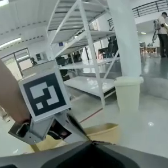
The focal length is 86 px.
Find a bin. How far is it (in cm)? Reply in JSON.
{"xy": [128, 94], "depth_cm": 91.0}
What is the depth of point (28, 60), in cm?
432.1
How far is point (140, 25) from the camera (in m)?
4.859
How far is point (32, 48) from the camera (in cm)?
409.6
